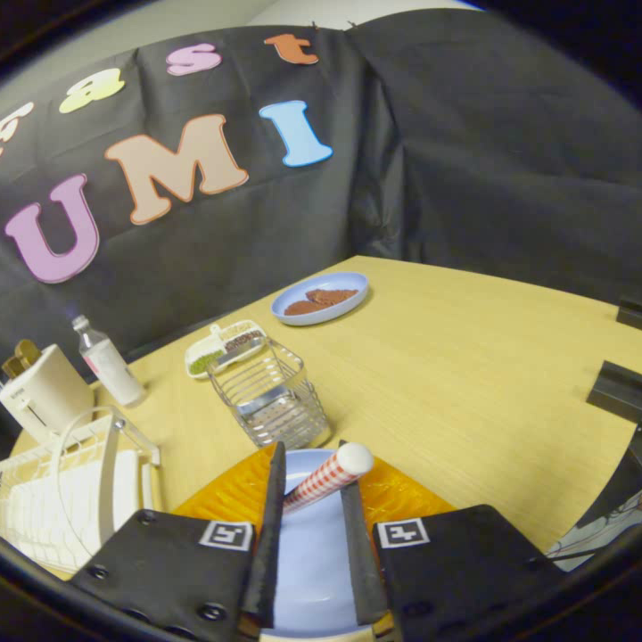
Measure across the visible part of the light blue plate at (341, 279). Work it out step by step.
True span: about 20.7 cm
Opposite edges: (272, 313), (367, 284)
Apparent span = sqrt((367 - 272)^2 + (313 - 284)^2) = 99 px
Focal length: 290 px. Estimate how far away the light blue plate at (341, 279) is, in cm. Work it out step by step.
Distance = focal length * true span / apparent span = 290 * 20.7 / 99 = 60.6 cm
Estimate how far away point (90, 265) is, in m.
0.634
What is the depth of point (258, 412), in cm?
23.8
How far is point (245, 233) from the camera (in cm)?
81.7
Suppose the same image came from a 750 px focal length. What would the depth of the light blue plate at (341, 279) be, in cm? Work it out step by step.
Distance = focal length * true span / apparent span = 750 * 20.7 / 99 = 156.8 cm
